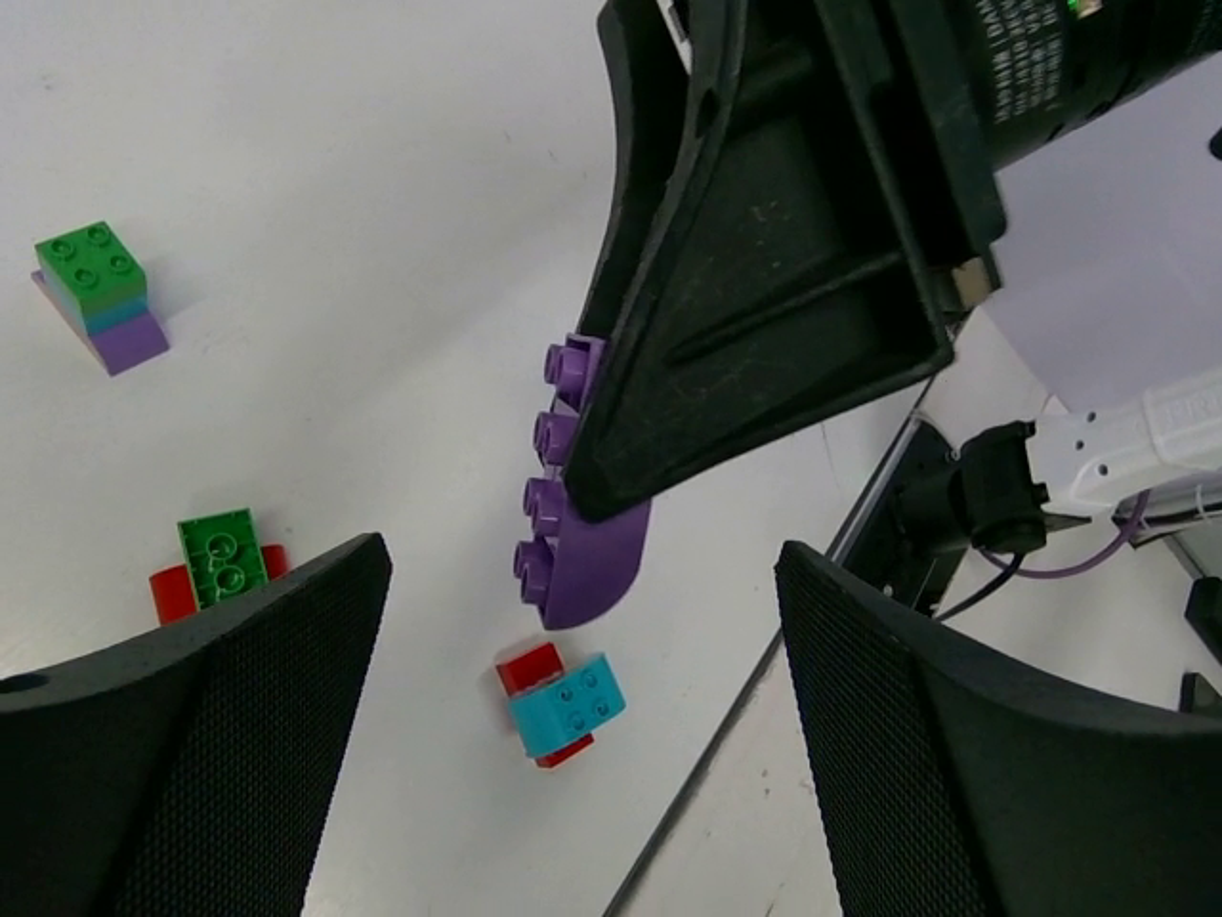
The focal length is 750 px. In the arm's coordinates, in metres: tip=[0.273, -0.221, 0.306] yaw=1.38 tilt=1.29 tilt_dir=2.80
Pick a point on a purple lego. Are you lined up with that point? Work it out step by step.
Purple lego: at (579, 568)
Spot straight below the gripper: (551, 565)
Offset right in the picture ≈ 0.006 m
Offset up in the picture ≈ 0.000 m
Picture right, in the arm's axes = (cos(yaw), sin(yaw)) = (cos(1.38), sin(1.38)) = (0.190, 0.982)
Picture up, in the arm's axes = (-sin(yaw), cos(yaw)) = (-0.982, 0.190)
Move = offset right × picture right + offset up × picture up = 0.006 × (0.190, 0.982) + 0.000 × (-0.982, 0.190) = (0.001, 0.006) m
New position = tip + move = (0.273, -0.221) + (0.001, 0.006) = (0.274, -0.215) m
Length of the move = √(0.001² + 0.006²) = 0.006 m
Lined up (within 0.02 m)? 0.006 < 0.02, so yes
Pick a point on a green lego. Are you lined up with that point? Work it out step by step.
Green lego: at (226, 568)
Spot straight below the gripper: (551, 565)
Offset right in the picture ≈ -0.063 m
Offset up in the picture ≈ 0.041 m
Picture right, in the arm's axes = (cos(yaw), sin(yaw)) = (cos(1.38), sin(1.38)) = (0.190, 0.982)
Picture up, in the arm's axes = (-sin(yaw), cos(yaw)) = (-0.982, 0.190)
Move = offset right × picture right + offset up × picture up = -0.063 × (0.190, 0.982) + 0.041 × (-0.982, 0.190) = (-0.052, -0.054) m
New position = tip + move = (0.273, -0.221) + (-0.052, -0.054) = (0.221, -0.275) m
Length of the move = √((-0.052)² + (-0.054)²) = 0.075 m
Lined up (within 0.02 m)? 0.075 ≥ 0.02, so no
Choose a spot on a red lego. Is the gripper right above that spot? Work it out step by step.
Red lego: at (537, 667)
Spot straight below the gripper: (551, 565)
Offset right in the picture ≈ 0.107 m
Offset up in the picture ≈ 0.009 m (measured parallel to the ground, though from here the point appears below the landing spot)
Picture right, in the arm's axes = (cos(yaw), sin(yaw)) = (cos(1.38), sin(1.38)) = (0.190, 0.982)
Picture up, in the arm's axes = (-sin(yaw), cos(yaw)) = (-0.982, 0.190)
Move = offset right × picture right + offset up × picture up = 0.107 × (0.190, 0.982) + 0.009 × (-0.982, 0.190) = (0.011, 0.107) m
New position = tip + move = (0.273, -0.221) + (0.011, 0.107) = (0.284, -0.114) m
Length of the move = √(0.011² + 0.107²) = 0.108 m
Lined up (within 0.02 m)? 0.108 ≥ 0.02, so no
